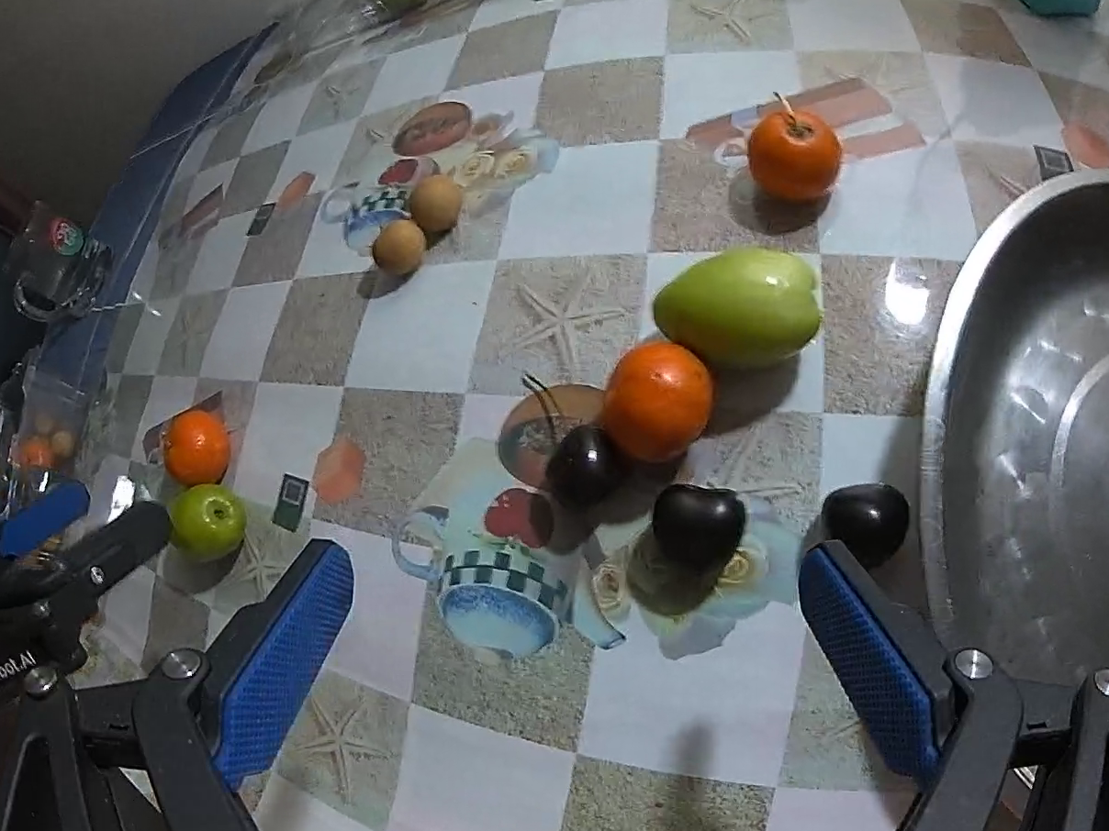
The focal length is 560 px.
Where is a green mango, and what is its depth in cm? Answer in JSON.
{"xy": [745, 306], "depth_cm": 16.0}
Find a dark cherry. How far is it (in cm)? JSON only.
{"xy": [868, 517], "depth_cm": 14.0}
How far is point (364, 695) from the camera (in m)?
0.191
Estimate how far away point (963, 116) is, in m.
0.186
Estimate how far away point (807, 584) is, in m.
0.106
